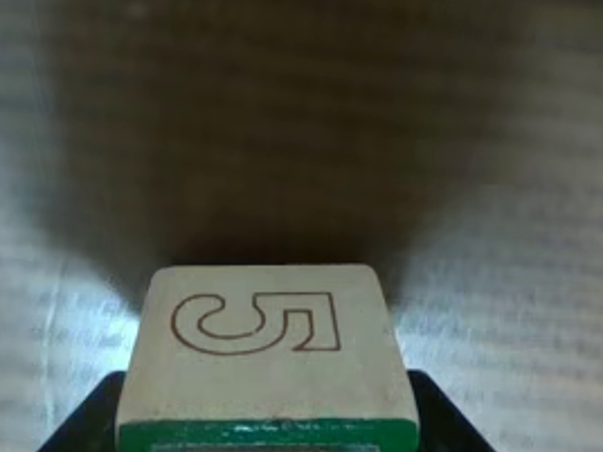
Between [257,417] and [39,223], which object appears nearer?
[257,417]

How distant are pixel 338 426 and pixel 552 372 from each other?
5.5cm

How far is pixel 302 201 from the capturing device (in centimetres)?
10.1

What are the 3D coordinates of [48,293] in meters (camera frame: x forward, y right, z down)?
(0.106, -0.037, 0.010)

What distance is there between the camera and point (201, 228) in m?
0.10

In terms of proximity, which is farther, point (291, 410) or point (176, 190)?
point (176, 190)

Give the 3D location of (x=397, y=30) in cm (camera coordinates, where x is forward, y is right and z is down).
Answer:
(9.1, 1.2, -2.5)

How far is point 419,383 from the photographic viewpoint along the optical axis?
0.09m

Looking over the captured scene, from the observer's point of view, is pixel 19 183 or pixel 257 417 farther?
pixel 19 183

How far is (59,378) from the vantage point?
0.370ft

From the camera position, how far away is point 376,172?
0.328ft

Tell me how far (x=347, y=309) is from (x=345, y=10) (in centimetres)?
3.7

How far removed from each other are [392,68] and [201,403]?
0.156ft

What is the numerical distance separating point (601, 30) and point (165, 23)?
0.06 m

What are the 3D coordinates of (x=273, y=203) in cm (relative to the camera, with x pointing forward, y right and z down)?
(10.1, -0.4, -0.3)

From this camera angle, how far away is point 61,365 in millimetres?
112

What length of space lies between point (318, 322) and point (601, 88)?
0.157ft

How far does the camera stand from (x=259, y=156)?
3.86 inches

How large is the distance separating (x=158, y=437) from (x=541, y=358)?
0.214ft

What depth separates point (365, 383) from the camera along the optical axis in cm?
7.9

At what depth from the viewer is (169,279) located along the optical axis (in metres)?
0.10
